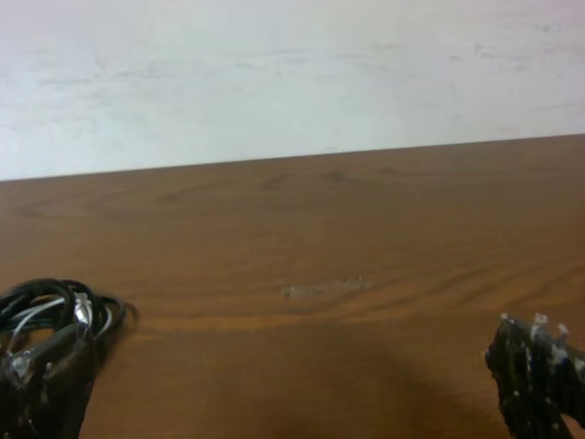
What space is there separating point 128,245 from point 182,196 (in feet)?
0.387

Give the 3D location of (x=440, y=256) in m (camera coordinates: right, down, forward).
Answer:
(0.148, 0.037, 0.398)

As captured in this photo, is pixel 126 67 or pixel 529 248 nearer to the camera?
pixel 529 248

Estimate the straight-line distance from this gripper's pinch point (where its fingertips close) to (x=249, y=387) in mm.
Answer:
209

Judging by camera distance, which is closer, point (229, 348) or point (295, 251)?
point (229, 348)

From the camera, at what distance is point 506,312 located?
32.9 centimetres

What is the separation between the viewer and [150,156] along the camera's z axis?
61.7 centimetres

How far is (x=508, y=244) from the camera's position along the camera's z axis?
0.409m

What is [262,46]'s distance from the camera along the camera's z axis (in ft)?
1.799

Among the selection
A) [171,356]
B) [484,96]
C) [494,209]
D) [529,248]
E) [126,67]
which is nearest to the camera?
[171,356]

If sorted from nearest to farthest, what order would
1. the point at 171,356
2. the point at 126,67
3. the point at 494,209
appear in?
the point at 171,356 < the point at 494,209 < the point at 126,67

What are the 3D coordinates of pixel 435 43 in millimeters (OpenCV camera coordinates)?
(203, -250, 560)

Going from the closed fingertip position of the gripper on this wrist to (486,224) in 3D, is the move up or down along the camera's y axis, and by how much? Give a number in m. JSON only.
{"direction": "up", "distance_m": 0.028}

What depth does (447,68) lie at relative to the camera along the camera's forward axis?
580 millimetres

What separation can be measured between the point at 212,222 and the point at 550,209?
1.305ft

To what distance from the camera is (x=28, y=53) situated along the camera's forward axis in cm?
53.2

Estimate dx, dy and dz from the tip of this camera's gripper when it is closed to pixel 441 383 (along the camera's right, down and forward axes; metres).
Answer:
(0.106, 0.080, 0.182)

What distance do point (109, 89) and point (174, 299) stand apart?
0.362m

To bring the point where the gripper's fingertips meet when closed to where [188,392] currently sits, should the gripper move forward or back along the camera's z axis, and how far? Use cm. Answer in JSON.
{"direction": "forward", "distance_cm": 18.7}

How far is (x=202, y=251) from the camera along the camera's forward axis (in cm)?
43.1

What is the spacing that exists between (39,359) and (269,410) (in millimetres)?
220

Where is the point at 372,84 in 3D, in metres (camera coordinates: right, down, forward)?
(0.117, -0.199, 0.584)

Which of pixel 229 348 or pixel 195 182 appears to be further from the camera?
pixel 195 182

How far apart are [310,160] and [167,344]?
384 millimetres

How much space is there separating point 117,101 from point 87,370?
1.857 feet

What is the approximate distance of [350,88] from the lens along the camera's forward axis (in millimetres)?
585

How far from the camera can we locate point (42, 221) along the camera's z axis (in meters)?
0.509
